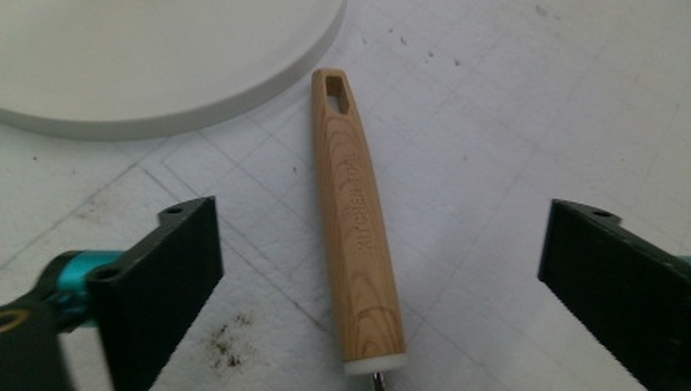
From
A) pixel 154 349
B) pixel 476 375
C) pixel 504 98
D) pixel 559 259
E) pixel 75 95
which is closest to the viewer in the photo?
pixel 154 349

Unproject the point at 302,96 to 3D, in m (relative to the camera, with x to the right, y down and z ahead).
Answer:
(-0.020, -0.046, 0.165)

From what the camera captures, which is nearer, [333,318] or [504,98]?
[333,318]

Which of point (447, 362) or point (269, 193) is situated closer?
point (447, 362)

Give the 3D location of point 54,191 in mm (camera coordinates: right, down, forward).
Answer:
(-114, -2, 137)

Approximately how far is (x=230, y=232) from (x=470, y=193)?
10.1 centimetres

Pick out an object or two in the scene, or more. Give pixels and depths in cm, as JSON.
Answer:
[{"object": "handle", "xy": [359, 237], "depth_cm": 11.9}]

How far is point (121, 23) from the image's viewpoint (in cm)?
15.9

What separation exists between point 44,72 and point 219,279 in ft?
0.420

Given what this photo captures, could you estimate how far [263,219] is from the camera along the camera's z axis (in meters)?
0.141

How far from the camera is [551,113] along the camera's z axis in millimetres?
177

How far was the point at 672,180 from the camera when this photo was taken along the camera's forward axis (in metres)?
0.168

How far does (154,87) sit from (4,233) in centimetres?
7.7

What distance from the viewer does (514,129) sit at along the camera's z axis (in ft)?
0.556

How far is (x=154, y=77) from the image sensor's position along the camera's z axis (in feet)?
0.492

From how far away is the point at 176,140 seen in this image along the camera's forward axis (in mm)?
151

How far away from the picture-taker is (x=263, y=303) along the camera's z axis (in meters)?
0.126

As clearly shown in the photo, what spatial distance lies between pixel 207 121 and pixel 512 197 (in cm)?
13.6
